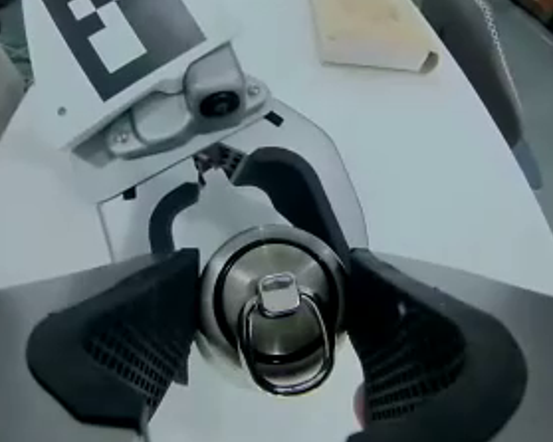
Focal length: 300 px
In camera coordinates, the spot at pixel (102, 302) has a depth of 0.079 meters.
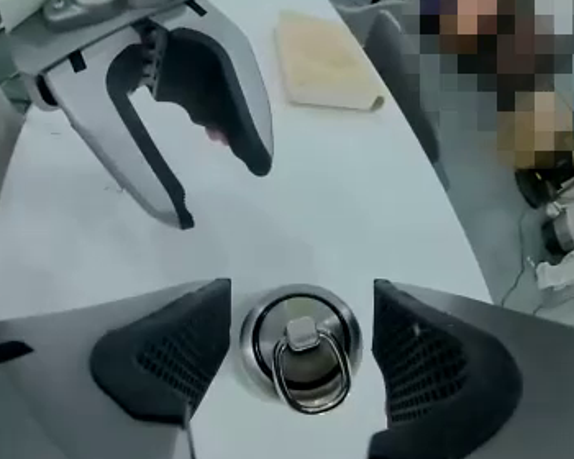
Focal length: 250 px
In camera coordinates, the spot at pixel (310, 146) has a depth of 0.334 meters.
